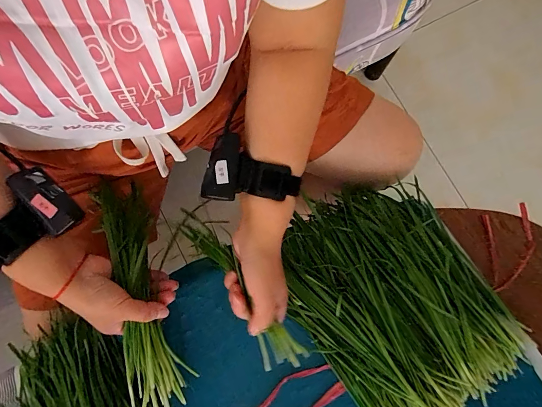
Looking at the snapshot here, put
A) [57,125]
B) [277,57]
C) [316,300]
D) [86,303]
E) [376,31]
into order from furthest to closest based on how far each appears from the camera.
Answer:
[376,31] → [316,300] → [86,303] → [277,57] → [57,125]

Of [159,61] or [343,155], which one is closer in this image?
[159,61]

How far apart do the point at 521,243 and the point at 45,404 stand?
685 millimetres

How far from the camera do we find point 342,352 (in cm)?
42.5

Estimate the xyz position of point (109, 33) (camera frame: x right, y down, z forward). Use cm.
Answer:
(-9.6, -10.0, 18.3)

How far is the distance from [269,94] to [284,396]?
0.38m

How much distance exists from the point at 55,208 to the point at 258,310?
0.749 feet

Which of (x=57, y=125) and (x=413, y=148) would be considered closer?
(x=57, y=125)

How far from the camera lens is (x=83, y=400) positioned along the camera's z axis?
37.1cm

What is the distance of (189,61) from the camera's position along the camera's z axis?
0.687 feet

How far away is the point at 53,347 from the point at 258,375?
0.906ft

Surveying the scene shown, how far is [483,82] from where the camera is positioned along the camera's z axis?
1.35 m

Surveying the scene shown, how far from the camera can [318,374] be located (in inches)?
17.03

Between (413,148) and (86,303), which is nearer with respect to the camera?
(86,303)

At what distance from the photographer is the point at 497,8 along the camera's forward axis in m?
1.39

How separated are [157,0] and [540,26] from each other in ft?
5.44

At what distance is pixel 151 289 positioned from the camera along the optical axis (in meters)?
0.39

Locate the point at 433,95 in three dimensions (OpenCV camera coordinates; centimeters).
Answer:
(66.6, -44.5, 138.4)

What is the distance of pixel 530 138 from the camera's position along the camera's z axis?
45.97 inches

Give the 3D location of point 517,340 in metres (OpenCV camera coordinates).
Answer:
(0.332, 0.187, 0.454)

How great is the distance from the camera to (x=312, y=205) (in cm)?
47.7

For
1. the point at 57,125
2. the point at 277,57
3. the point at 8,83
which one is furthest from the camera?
the point at 277,57

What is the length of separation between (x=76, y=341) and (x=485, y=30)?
5.775ft
